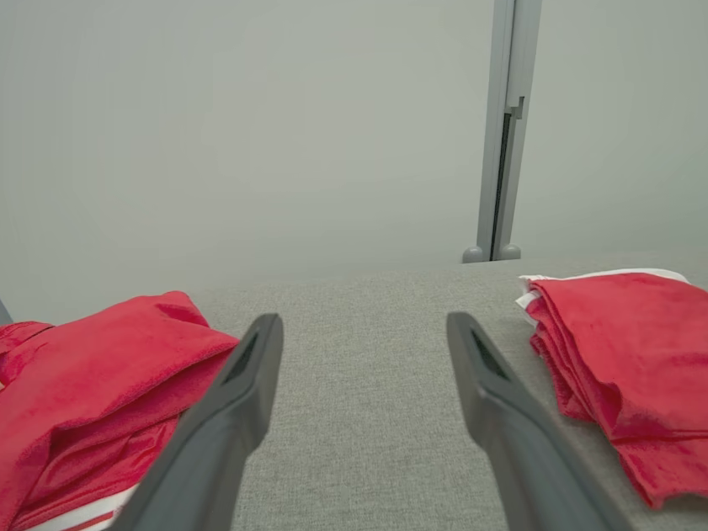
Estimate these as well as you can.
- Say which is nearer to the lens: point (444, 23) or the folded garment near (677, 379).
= folded garment near (677, 379)
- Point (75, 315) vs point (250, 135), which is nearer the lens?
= point (250, 135)
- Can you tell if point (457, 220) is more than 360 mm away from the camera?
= yes
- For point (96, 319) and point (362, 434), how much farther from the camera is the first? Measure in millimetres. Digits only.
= 58
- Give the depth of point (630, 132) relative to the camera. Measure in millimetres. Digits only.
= 703
